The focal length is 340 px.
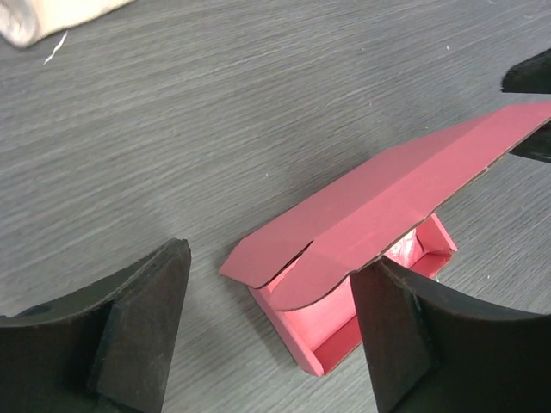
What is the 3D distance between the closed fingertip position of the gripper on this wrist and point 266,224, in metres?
0.064

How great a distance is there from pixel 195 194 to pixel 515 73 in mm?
186

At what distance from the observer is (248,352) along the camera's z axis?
0.634 feet

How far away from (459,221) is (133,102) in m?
0.249

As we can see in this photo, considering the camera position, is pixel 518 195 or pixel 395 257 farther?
pixel 518 195

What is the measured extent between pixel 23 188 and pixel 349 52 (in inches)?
9.45

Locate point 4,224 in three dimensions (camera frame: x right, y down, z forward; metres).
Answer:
(-0.139, 0.009, 0.171)

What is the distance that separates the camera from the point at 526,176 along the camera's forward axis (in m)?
0.297

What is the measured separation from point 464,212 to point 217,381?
0.719 feet

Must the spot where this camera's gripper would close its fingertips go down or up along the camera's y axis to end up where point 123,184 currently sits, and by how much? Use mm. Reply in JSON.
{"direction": "up", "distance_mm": 32}

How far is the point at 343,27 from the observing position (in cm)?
27.0

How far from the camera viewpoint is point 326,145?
24.0cm

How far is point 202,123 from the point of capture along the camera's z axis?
0.216 meters

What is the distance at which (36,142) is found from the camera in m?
0.184

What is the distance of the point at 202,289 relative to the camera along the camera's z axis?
0.194 metres

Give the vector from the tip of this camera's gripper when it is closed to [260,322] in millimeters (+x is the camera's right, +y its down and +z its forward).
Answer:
(-6, 49, 50)

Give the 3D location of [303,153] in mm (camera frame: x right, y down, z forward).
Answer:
(19, -38, 233)

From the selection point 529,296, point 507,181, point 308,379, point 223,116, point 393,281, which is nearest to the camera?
point 393,281

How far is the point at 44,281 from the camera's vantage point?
0.560 ft

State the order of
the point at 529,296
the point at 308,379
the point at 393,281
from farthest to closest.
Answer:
the point at 529,296, the point at 308,379, the point at 393,281

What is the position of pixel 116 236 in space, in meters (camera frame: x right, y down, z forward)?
(-0.088, 0.015, 0.186)

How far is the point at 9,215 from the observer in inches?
6.79

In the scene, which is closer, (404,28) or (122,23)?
(122,23)

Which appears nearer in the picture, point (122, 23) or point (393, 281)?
point (393, 281)

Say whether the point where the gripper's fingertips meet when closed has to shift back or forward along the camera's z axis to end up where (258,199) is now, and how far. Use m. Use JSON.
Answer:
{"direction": "forward", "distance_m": 0.067}

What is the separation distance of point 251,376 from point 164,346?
9.3 centimetres

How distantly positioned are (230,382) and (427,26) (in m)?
0.328
